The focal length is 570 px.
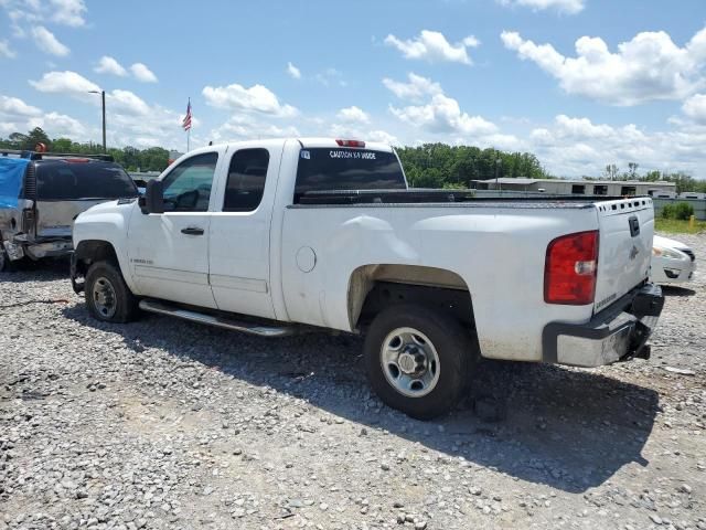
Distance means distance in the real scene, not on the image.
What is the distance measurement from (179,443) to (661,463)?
122 inches

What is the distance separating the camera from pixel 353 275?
430 centimetres

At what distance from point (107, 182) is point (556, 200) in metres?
8.02

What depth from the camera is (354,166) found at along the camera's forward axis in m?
5.43

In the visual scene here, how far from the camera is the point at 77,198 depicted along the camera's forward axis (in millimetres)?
9469

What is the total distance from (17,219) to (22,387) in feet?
18.4

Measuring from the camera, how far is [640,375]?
16.7 feet

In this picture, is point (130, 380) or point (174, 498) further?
point (130, 380)

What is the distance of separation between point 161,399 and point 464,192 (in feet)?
10.4

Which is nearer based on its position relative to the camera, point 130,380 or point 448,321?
point 448,321

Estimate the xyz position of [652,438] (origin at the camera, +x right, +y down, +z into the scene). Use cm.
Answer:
(205, 119, 392)

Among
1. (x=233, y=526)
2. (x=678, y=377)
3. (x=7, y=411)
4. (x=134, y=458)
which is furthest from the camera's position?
(x=678, y=377)

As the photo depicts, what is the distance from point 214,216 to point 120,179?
19.2 feet

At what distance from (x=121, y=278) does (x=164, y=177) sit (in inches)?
54.8

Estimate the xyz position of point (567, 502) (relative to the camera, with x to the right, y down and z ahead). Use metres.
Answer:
(1.17, 1.30, 3.13)

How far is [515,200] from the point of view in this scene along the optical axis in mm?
3984

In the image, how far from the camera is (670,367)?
17.5 ft

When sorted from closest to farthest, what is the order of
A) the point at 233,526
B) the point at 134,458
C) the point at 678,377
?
the point at 233,526 < the point at 134,458 < the point at 678,377

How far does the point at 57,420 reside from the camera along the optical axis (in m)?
4.12

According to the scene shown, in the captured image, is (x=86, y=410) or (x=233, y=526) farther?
(x=86, y=410)

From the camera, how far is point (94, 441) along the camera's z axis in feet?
12.5

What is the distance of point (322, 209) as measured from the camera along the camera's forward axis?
4.40 m

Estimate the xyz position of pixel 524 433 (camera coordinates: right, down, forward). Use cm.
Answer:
(119, 117, 398)
